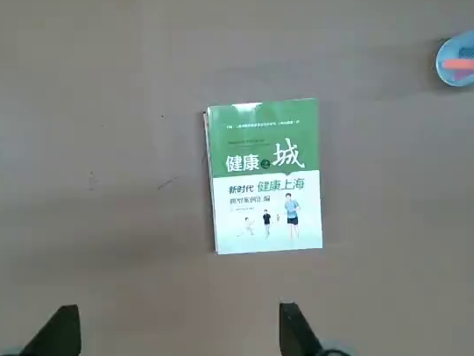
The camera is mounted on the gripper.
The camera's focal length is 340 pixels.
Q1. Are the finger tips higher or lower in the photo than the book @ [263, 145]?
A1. In the photo, the finger tips appear lower than the book @ [263, 145].

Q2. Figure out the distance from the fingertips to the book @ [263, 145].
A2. About 41.4cm straight-line.

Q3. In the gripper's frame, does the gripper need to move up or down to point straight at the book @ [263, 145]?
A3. You'd move up.

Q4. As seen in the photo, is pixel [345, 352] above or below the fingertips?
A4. In the photo, pixel [345, 352] is below the fingertips.

